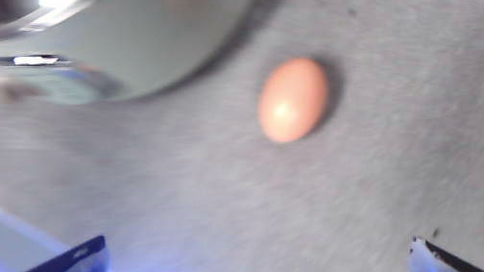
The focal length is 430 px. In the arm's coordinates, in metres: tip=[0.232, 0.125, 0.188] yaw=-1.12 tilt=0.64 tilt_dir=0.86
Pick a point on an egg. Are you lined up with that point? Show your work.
Egg: at (293, 98)
Spot straight below the gripper: (330, 252)
Offset right in the image: about -0.018 m
Offset up in the image: about 0.101 m
Image right, in the arm's axes = (cos(yaw), sin(yaw)) = (cos(-1.12), sin(-1.12)) = (0.436, -0.900)
Image up, in the arm's axes = (-sin(yaw), cos(yaw)) = (0.900, 0.436)
Move = offset right * image right + offset up * image up = -0.018 * (0.436, -0.900) + 0.101 * (0.900, 0.436) = (0.083, 0.060) m
Target = tip + move = (0.232, 0.125) + (0.083, 0.060) = (0.315, 0.185) m
Length of the move = sqrt(0.083^2 + 0.060^2) = 0.102 m
Lined up (within 0.02 m)? 0.102 >= 0.02, so no
